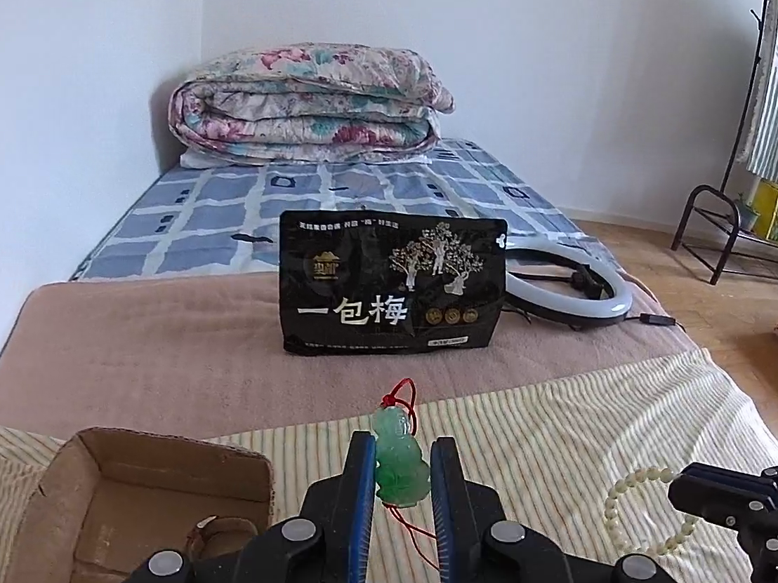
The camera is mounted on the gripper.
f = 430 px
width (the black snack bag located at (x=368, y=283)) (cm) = 15
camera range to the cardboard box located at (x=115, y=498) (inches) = 11
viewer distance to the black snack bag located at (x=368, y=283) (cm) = 43
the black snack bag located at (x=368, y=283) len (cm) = 23
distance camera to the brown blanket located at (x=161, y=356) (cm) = 42
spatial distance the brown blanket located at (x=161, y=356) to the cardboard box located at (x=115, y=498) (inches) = 7
